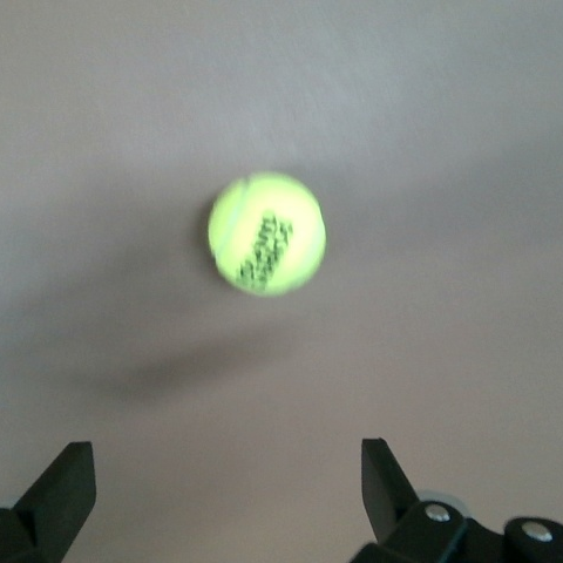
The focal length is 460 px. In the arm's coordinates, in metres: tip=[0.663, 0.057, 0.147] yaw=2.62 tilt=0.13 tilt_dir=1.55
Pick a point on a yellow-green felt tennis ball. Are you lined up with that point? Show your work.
Yellow-green felt tennis ball: pixel (268, 231)
Going straight down, the gripper lands at: (226, 321)
Error right in the image ≈ 0.022 m
Error up in the image ≈ 0.068 m
Image right, in the arm's axes = (cos(yaw), sin(yaw)) = (cos(2.62), sin(2.62)) = (-0.867, 0.498)
Image up, in the arm's axes = (-sin(yaw), cos(yaw)) = (-0.498, -0.867)
Move = error right · image right + error up · image up = 0.022 · (-0.867, 0.498) + 0.068 · (-0.498, -0.867) = (-0.053, -0.048) m
Target = tip + move = (0.663, 0.057) + (-0.053, -0.048) = (0.610, 0.009) m
Distance to move = √((-0.053)² + (-0.048)²) = 0.072 m
Lined up (within 0.02 m)? 0.072 ≥ 0.02, so no
